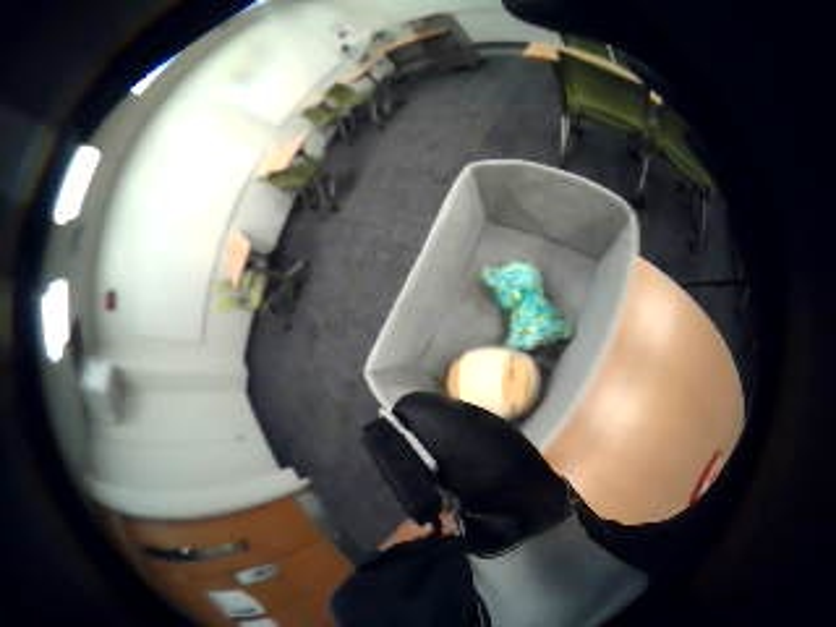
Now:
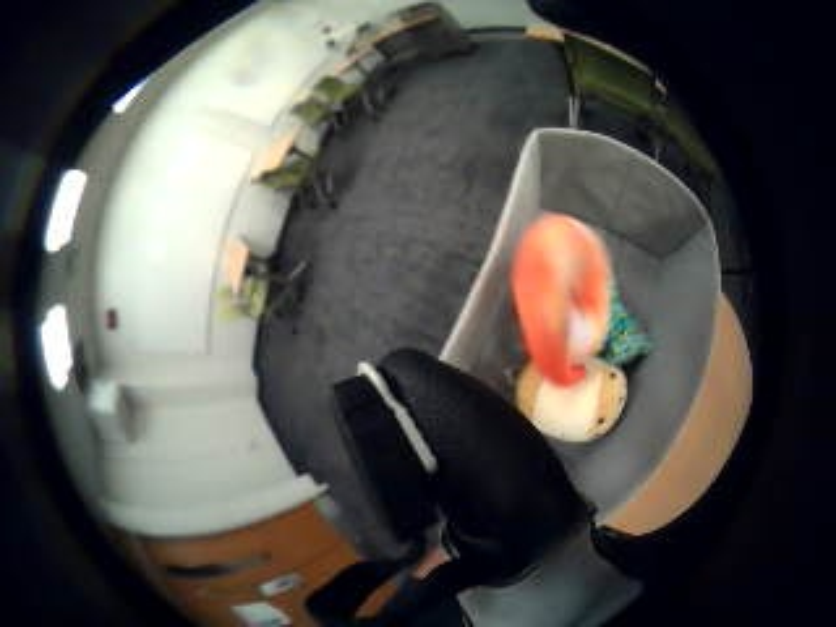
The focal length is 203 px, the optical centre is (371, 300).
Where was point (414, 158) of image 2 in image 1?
[416, 167]
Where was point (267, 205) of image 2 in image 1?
[271, 203]
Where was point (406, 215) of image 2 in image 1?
[405, 221]
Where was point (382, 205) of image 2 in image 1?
[383, 210]
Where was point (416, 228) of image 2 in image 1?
[414, 234]
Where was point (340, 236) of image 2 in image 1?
[340, 237]
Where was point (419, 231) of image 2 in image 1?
[417, 237]
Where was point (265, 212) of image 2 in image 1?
[268, 211]
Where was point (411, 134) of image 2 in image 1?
[415, 145]
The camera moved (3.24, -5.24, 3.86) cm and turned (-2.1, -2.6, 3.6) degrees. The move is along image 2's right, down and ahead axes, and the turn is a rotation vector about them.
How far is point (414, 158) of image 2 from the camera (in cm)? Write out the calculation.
Same point in image 1: (416, 167)
Lens distortion: too large to triangulate
Depth ~ 139.1 cm
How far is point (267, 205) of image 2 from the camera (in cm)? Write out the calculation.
Same point in image 1: (271, 203)
Lens distortion: too large to triangulate
Depth ~ 221.1 cm
